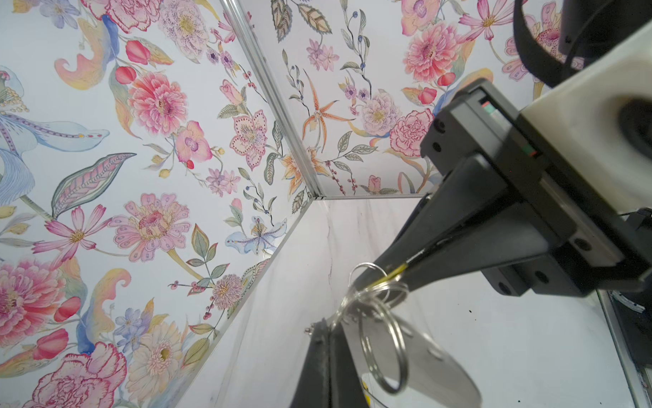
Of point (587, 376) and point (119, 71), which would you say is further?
point (119, 71)

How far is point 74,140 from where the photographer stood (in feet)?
1.438

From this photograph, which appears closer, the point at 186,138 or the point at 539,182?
the point at 539,182

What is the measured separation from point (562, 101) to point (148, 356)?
73.0 cm

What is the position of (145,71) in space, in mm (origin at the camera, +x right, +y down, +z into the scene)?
(-395, -272, 524)

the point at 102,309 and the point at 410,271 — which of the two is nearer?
the point at 410,271

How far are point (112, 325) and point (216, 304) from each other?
219 millimetres

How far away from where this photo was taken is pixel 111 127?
1.576 ft

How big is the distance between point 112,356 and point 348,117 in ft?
2.518

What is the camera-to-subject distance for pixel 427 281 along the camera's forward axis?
0.106 metres

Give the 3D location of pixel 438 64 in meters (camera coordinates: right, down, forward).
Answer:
(0.264, -0.306, 0.555)

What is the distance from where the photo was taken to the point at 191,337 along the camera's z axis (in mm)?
604

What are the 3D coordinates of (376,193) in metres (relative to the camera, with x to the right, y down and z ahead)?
(0.186, -0.037, 0.876)

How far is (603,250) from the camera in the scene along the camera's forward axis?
95 mm

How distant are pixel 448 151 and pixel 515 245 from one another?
0.055m

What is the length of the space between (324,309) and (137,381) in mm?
411

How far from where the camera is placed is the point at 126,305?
501 mm

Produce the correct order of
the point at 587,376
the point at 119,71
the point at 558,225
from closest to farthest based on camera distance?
1. the point at 558,225
2. the point at 587,376
3. the point at 119,71

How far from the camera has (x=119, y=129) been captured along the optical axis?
19.33 inches

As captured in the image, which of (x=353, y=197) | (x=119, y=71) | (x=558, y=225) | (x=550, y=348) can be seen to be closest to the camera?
(x=558, y=225)

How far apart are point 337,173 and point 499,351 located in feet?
2.162

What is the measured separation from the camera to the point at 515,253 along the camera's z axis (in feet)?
0.313

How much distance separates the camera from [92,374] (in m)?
0.455
